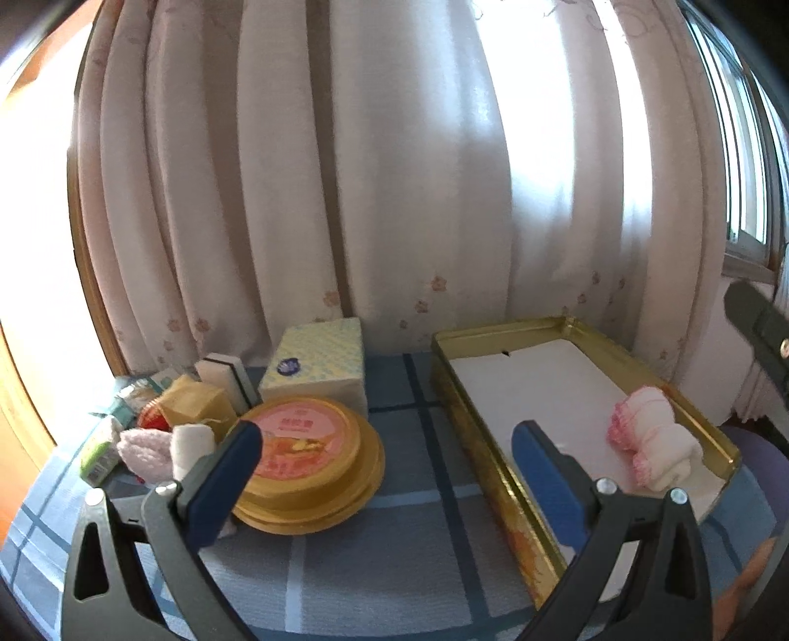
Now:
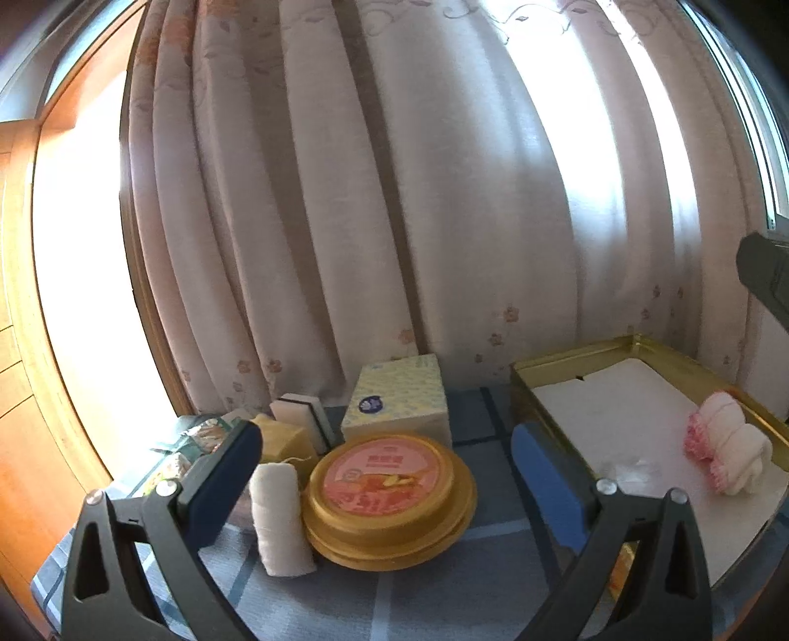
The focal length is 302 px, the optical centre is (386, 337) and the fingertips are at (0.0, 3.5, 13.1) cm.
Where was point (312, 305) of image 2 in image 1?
[240, 264]
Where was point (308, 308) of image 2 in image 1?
[237, 267]
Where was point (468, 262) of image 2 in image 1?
[399, 228]
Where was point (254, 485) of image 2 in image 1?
[175, 447]
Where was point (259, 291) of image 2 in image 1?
[189, 247]
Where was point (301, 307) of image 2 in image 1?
[229, 266]
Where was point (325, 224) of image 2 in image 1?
[257, 180]
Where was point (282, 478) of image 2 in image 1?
[200, 439]
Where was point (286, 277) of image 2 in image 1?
[215, 233]
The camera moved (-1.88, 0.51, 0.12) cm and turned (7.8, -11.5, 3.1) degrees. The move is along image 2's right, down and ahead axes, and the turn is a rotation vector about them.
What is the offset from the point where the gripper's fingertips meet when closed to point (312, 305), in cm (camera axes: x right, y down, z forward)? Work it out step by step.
In image 1: (240, 264)
Lens distortion: too large to triangulate
Depth by eye ≈ 35.2 cm
Right of the camera ≈ -8.8 cm
Down from the camera ≈ -3.7 cm
From the fingertips = (right, down, depth) - fingertips = (-8.8, -3.7, 35.2) - (0.0, 3.5, 13.1) = (-8.8, -7.2, 22.1) cm
Is that point where the fingertips would close? no
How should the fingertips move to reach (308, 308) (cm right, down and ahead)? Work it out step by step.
In image 1: (237, 267)
Lens distortion: too large to triangulate
Depth by eye ≈ 35.2 cm
Right of the camera ≈ -9.3 cm
Down from the camera ≈ -3.4 cm
From the fingertips = (right, down, depth) - fingertips = (-9.3, -3.4, 35.2) - (0.0, 3.5, 13.1) = (-9.3, -6.9, 22.1) cm
Is that point where the fingertips would close? no
